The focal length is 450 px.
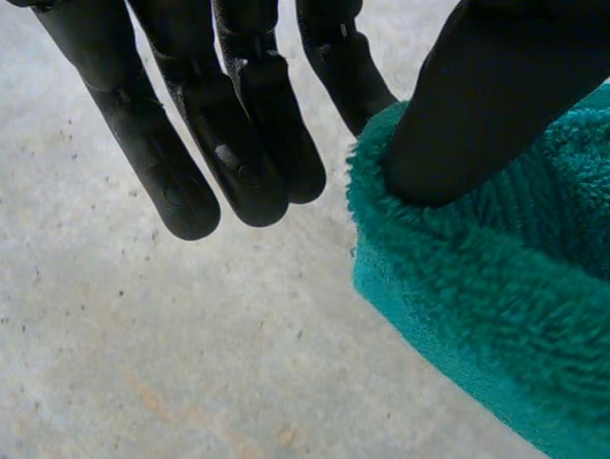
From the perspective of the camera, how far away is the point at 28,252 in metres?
0.74

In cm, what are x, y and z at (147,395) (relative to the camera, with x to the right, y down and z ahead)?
(-23.1, 24.3, 66.1)

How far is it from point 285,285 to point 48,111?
541mm

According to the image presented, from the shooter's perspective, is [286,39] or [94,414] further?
[286,39]

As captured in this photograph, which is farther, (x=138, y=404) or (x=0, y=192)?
(x=0, y=192)

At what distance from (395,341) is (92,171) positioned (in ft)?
1.89

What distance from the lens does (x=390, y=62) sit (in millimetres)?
821

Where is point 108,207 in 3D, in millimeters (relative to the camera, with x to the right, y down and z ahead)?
(-328, -36, 755)

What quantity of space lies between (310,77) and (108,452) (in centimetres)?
68.2

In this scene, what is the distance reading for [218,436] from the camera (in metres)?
0.64

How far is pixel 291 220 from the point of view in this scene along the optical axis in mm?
735

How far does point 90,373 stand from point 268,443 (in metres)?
0.28

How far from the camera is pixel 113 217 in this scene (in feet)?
2.46

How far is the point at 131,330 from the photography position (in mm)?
691

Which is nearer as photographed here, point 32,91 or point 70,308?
point 70,308

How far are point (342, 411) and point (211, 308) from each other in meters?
0.25

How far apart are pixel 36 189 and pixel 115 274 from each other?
0.22m

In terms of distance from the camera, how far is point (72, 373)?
67.4cm

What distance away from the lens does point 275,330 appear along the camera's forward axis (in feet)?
2.24

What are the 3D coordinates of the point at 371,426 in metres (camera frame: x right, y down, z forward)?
(0.095, 0.279, 0.636)

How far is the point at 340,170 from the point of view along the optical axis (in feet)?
2.49
